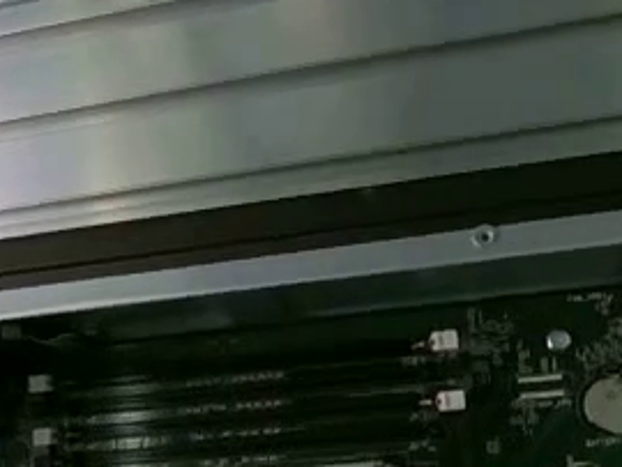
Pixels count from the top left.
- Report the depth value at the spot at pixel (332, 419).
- From the viewpoint of this photo, the spot at pixel (332, 419) is 33.1 centimeters away.
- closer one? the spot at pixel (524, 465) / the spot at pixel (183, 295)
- When the spot at pixel (524, 465) and the spot at pixel (183, 295) are compared by distance to the camera, the closer is the spot at pixel (183, 295).
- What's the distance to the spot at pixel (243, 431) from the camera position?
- The camera's distance to the spot at pixel (243, 431) comes out to 33.4 centimeters.
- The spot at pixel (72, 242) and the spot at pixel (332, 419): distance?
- Measured in 3D, the distance from the spot at pixel (72, 242) to the spot at pixel (332, 419) is 15.4 centimeters.
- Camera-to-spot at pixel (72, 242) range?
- The spot at pixel (72, 242) sits 20.7 centimeters from the camera.
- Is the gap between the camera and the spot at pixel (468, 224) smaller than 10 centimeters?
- nope
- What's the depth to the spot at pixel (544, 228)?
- The estimated depth of the spot at pixel (544, 228) from the camera is 19.4 centimeters.
